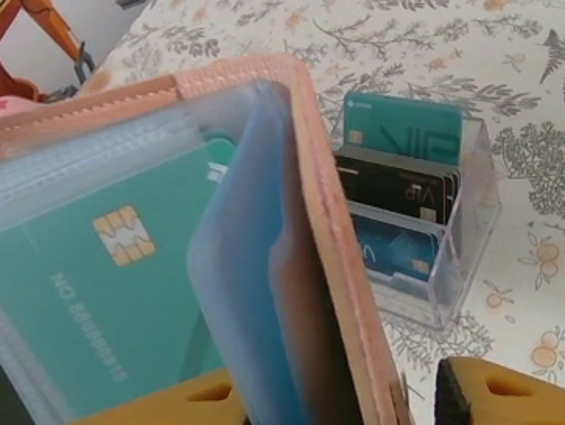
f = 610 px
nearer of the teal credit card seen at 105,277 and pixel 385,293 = The teal credit card seen at 105,277.
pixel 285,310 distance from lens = 76 mm.
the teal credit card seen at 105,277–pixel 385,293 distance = 269 mm.
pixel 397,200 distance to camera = 366 mm.
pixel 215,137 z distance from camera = 115 mm.
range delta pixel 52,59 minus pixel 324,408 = 695 mm.
